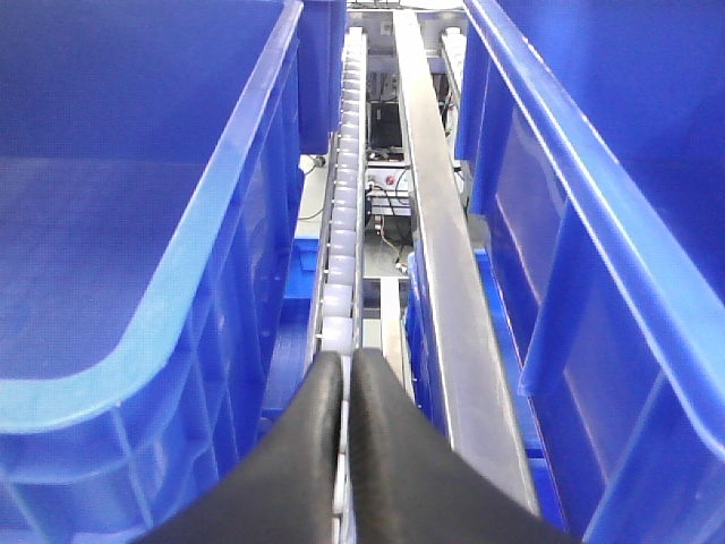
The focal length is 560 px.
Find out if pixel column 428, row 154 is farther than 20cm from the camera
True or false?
True
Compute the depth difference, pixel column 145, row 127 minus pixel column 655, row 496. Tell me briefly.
Close to 31.9cm.
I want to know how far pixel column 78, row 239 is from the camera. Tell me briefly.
Pixel column 78, row 239 sits about 43.5cm away.
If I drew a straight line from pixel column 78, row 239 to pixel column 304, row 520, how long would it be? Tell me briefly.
42.8cm or so.
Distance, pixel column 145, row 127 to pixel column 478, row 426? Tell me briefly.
Around 38.1cm, point to point.
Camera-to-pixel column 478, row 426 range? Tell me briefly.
Maybe 26.4cm.
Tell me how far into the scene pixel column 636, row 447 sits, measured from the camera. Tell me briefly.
Looks like 17.6cm.
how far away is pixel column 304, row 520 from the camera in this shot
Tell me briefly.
Its depth is about 6.1cm.
